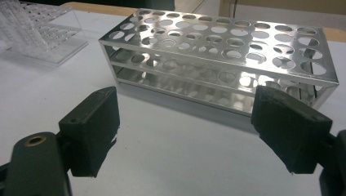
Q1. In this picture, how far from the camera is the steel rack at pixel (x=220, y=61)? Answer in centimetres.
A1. 16.9 cm.

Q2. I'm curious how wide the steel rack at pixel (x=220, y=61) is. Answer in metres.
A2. That'd be about 0.115 m.

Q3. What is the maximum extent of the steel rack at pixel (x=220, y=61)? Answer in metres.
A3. Maybe 0.241 m.

